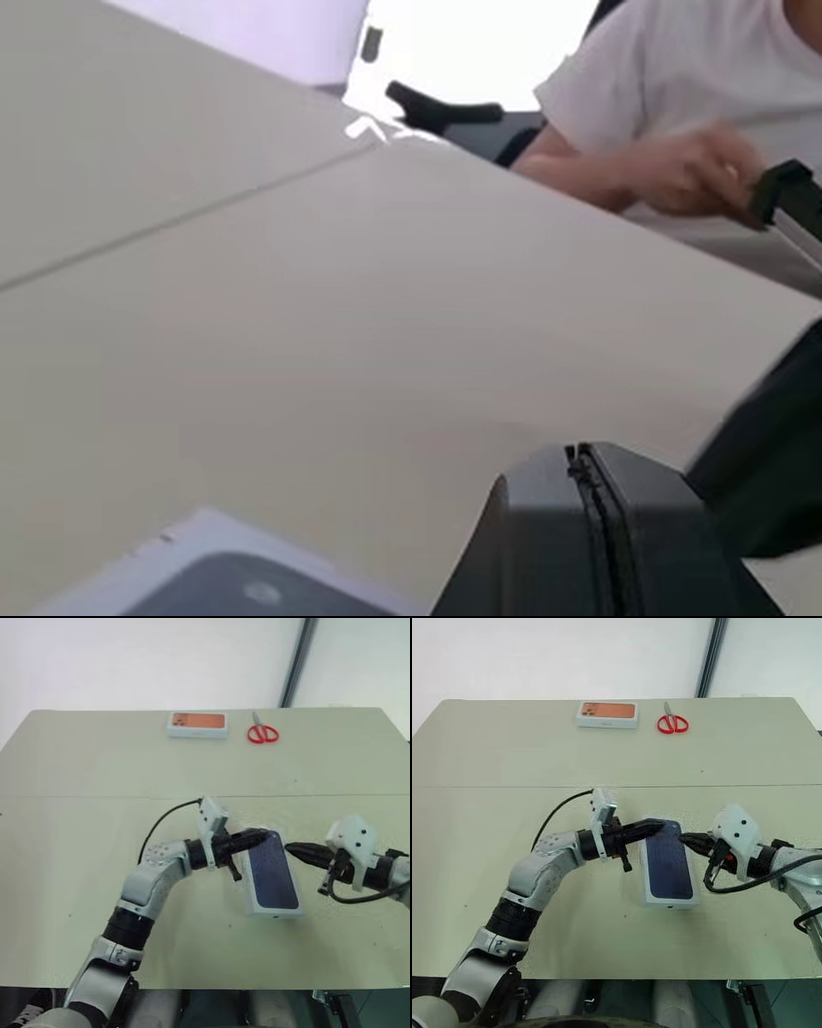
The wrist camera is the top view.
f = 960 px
From this vantage point, how far off is the white T-shirt at (806, 71)?
Answer: 88.2cm.
Is the surface at (244, 210) at a shallower depth than the surface at (615, 478)? (Y/N)
Answer: N.
Work out how far the white T-shirt at (806, 71) is from the surface at (539, 152).
Answer: 26.3cm.
Looking at this photo, what's the depth of the surface at (539, 152)?
Answer: 96.9cm.
Is the surface at (138, 260) in excess of 20cm from the lens? (Y/N)
Answer: Y.
I want to know how far the surface at (165, 391) is from the camera.
Answer: 26.4cm.
What's the range from the camera to the surface at (661, 159)?
Answer: 84.7cm.
I'm wondering how far the surface at (615, 478) is from the surface at (138, 260).
Answer: 27.4cm.
